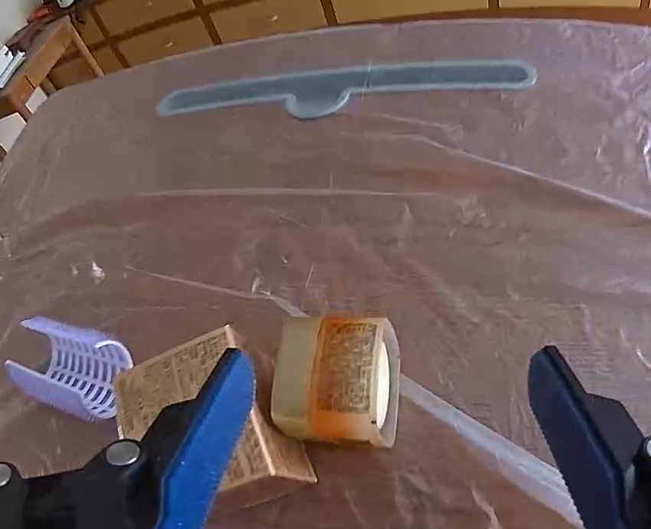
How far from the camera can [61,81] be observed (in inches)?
72.91

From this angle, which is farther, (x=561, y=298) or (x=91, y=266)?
(x=91, y=266)

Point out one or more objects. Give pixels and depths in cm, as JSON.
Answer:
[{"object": "box", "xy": [167, 380], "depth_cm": 16.5}, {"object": "lilac tray", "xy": [69, 369], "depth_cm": 20.5}, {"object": "grey-blue strip", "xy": [340, 84], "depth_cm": 28.9}, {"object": "jar", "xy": [340, 380], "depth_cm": 15.1}]

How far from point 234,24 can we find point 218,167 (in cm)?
157.8

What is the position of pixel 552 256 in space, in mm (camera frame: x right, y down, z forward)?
(101, -3, 194)

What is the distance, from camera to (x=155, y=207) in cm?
28.0

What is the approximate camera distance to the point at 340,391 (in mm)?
149

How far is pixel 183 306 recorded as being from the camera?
237 mm

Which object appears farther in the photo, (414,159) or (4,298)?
(4,298)

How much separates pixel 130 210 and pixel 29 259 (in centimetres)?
9.7

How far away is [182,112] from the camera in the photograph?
1.065ft

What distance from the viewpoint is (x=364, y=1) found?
56.94 inches

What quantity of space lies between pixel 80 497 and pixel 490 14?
5.661 feet

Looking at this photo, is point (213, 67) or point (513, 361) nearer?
point (513, 361)

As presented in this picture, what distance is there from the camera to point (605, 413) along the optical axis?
7.7 cm

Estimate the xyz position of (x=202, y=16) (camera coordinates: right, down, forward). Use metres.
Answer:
(-0.492, -0.915, 1.567)

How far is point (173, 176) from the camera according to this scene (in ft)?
0.950

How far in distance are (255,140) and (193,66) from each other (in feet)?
0.426
